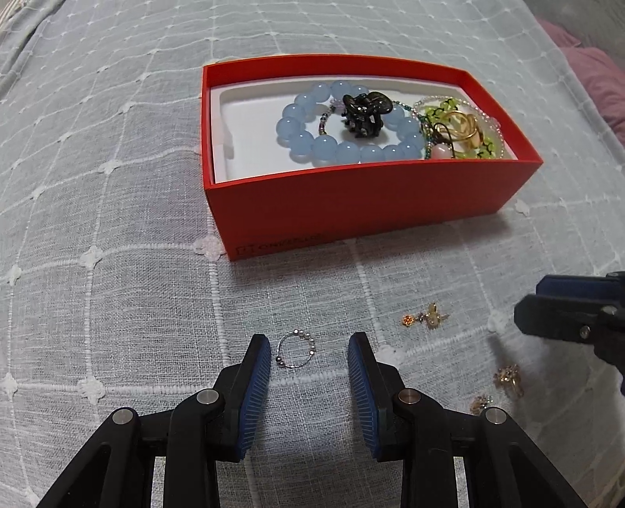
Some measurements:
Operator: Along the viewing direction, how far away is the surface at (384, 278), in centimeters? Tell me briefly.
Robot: In this image, the depth of the surface at (384, 278) is roughly 14.0 cm.
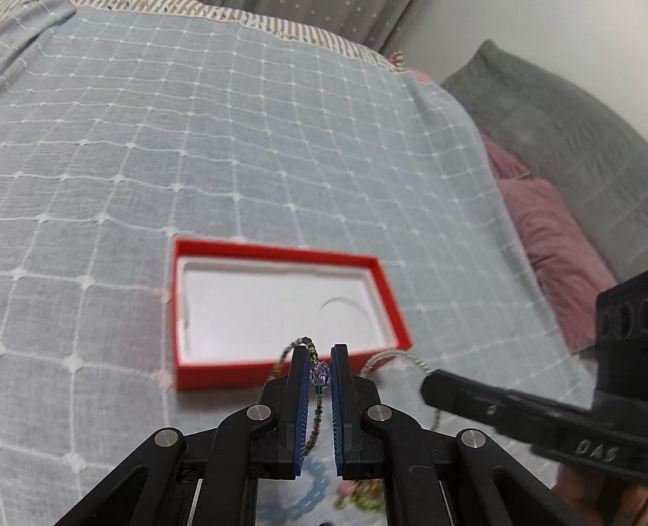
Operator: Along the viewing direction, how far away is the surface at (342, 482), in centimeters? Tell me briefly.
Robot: In this image, the depth of the surface at (342, 482) is roughly 18.7 cm.
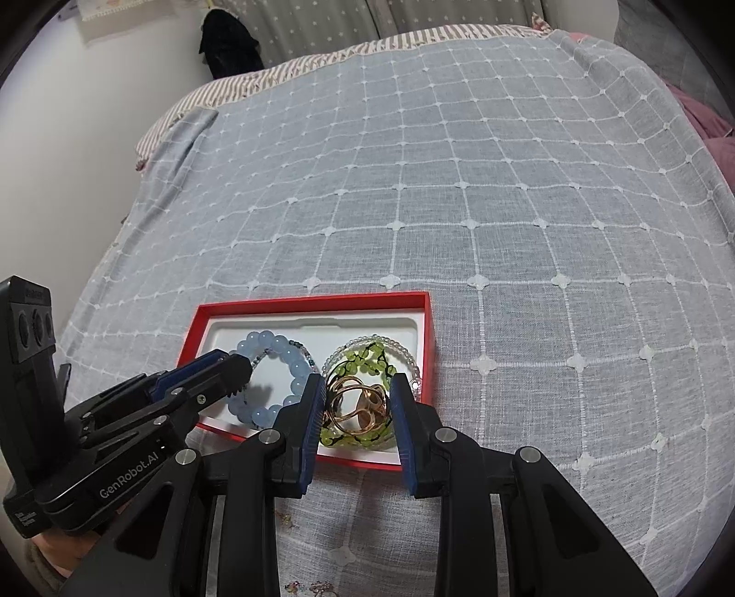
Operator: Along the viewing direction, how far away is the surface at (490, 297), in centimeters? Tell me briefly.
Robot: In this image, the depth of the surface at (490, 297) is roughly 20.1 cm.
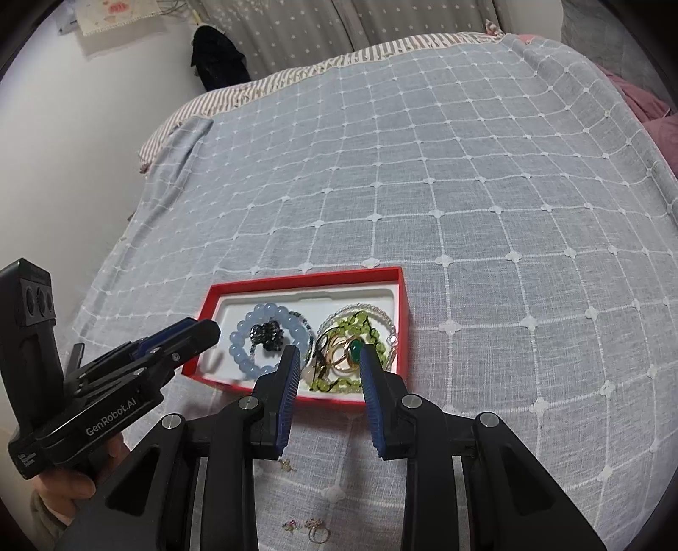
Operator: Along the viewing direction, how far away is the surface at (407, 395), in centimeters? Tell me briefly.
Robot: In this image, the depth of the surface at (407, 395) is roughly 8.0 cm.
